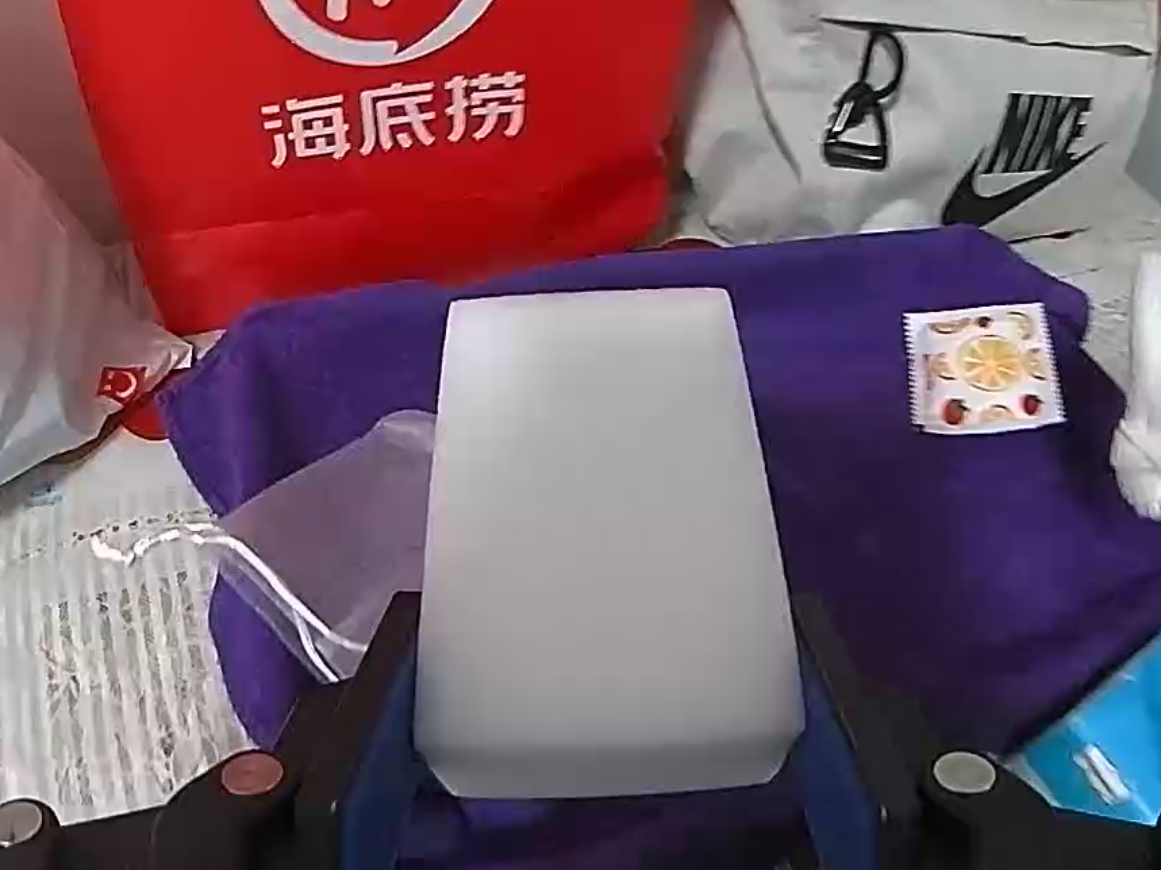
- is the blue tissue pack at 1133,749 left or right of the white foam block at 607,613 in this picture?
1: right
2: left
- 1
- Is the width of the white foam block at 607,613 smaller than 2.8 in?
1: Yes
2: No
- 1
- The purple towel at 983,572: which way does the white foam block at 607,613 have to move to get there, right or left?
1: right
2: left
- 1
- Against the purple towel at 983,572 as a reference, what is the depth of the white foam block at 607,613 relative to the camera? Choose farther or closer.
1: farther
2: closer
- 2
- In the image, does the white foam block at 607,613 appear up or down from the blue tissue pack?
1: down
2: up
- 2
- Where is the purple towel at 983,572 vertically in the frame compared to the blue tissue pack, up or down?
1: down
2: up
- 2
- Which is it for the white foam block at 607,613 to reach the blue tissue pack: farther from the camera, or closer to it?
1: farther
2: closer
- 1
